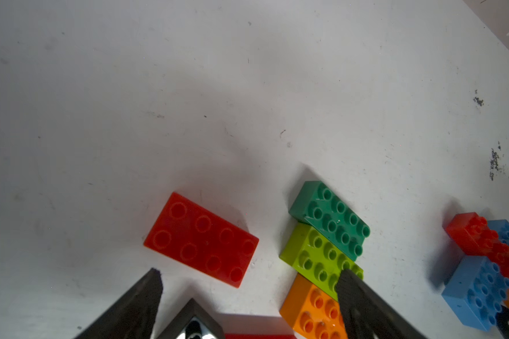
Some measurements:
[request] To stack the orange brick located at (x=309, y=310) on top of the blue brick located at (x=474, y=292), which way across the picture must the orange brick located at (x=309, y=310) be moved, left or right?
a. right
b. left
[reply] a
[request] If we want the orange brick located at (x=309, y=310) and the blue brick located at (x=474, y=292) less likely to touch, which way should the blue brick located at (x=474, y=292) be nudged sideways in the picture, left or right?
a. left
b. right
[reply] b
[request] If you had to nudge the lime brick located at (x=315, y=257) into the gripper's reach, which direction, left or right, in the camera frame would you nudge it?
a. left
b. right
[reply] a
